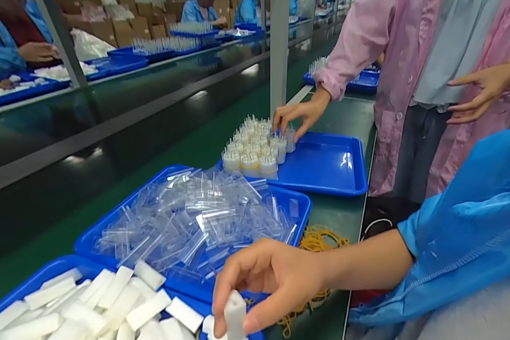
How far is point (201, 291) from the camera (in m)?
0.405
